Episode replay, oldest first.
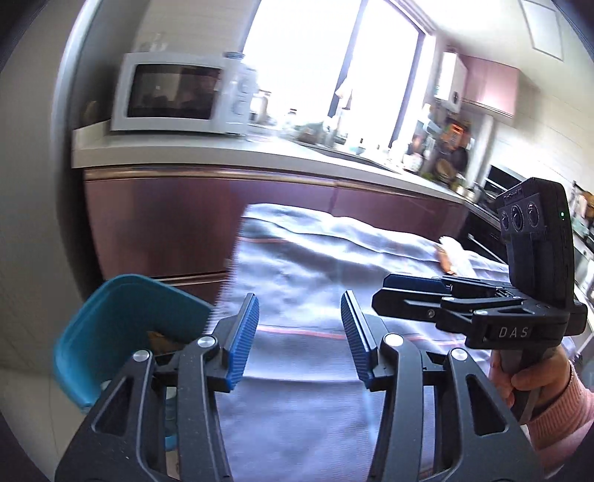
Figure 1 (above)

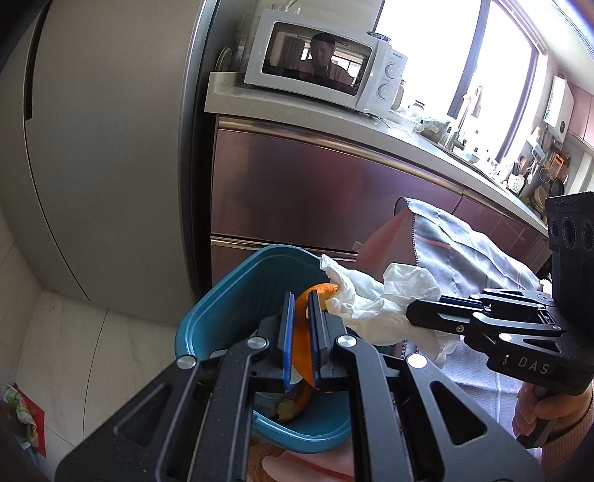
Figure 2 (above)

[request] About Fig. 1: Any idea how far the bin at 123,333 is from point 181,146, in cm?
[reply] 37.0 cm
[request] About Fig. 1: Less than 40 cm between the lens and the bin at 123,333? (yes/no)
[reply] Yes
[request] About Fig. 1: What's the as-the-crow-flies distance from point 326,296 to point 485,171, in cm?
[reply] 223.7 cm
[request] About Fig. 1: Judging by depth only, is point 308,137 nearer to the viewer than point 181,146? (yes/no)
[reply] No
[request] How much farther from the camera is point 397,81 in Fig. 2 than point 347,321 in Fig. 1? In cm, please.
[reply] 41.9 cm
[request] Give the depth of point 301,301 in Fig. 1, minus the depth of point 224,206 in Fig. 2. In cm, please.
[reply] -31.2 cm
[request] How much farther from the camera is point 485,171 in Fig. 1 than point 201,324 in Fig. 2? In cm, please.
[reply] 131.5 cm
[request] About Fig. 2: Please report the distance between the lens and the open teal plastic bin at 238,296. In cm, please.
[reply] 25.8 cm
